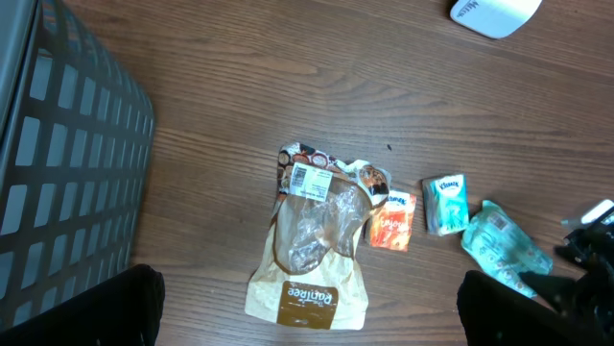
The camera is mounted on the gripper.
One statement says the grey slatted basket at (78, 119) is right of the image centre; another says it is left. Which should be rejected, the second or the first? the first
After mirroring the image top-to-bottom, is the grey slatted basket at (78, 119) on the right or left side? left
